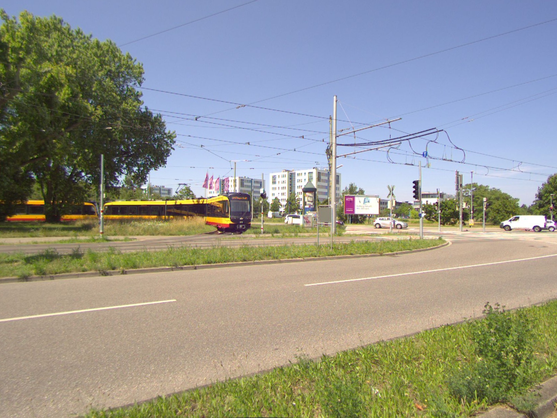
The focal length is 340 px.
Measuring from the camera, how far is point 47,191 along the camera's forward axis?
111ft

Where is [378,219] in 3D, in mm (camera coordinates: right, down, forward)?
(13371, 1411, 46899)

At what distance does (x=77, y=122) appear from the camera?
2791cm

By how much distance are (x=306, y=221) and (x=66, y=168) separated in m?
25.6

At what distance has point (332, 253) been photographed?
13064 millimetres

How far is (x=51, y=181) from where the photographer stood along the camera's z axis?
36431 mm

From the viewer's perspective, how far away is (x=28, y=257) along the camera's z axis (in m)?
8.10

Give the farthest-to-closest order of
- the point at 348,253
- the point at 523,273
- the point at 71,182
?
the point at 71,182, the point at 348,253, the point at 523,273

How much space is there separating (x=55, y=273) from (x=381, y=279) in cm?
783

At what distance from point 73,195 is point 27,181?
7.95 metres

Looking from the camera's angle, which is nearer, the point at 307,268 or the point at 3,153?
the point at 307,268

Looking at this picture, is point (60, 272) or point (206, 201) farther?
point (206, 201)

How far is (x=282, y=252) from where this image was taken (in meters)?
12.4

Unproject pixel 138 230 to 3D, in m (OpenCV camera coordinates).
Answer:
(-9.10, 1.33, 21.76)

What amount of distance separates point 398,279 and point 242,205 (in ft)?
88.4

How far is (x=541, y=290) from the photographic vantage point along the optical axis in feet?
22.9

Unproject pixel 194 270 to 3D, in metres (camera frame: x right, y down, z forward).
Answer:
(-2.29, 1.61, 9.24)

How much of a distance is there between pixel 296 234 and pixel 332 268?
44.2 ft

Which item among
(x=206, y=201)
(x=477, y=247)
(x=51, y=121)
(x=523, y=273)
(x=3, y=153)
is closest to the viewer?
(x=523, y=273)

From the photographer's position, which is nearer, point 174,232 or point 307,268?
point 307,268

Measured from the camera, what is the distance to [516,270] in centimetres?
958

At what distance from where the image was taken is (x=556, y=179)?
60.9 meters

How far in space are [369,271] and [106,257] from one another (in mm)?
7118
